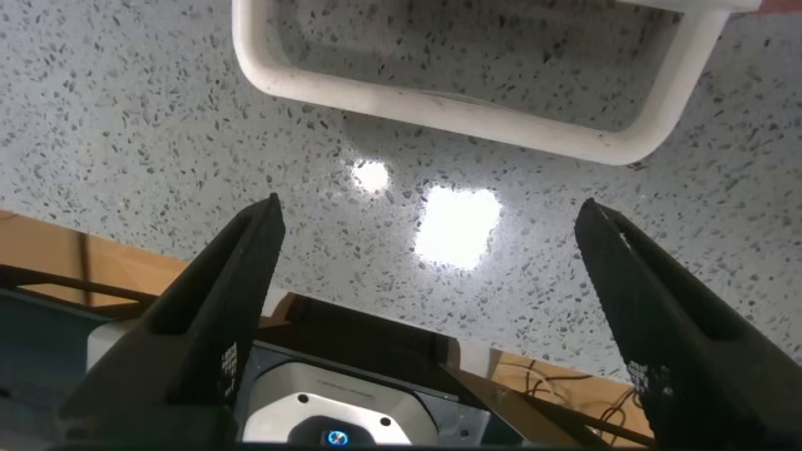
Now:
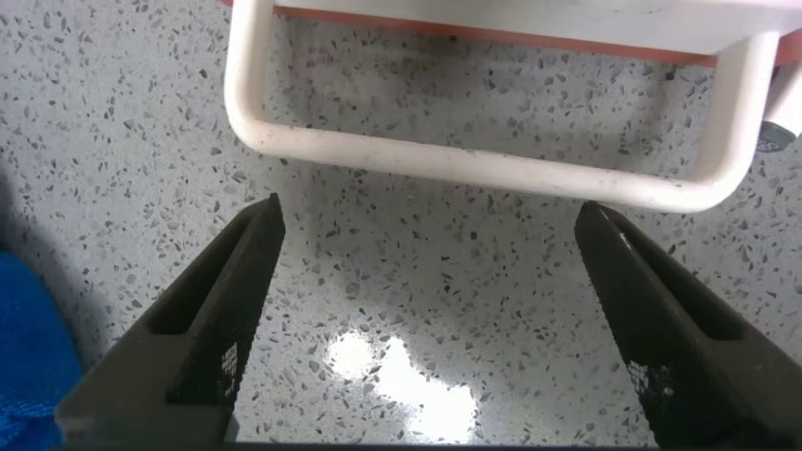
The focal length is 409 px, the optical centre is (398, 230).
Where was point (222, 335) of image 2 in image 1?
on the gripper
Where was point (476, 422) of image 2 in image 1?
out of view
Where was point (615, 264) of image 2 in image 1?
on the gripper
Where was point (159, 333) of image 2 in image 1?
on the gripper
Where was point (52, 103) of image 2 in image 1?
out of view
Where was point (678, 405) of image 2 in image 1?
on the gripper
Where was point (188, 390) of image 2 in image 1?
on the gripper
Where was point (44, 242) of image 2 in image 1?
out of view
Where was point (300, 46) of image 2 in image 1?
out of view
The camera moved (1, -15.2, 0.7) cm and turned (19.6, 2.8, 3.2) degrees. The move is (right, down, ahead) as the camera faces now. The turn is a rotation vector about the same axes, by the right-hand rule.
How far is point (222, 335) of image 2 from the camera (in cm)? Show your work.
Match in image 1: it moves with the camera, so can't triangulate
Estimated depth ≈ 8.4 cm
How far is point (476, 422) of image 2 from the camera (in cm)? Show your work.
Match in image 1: out of view, so can't triangulate
Estimated depth ≈ 16.2 cm
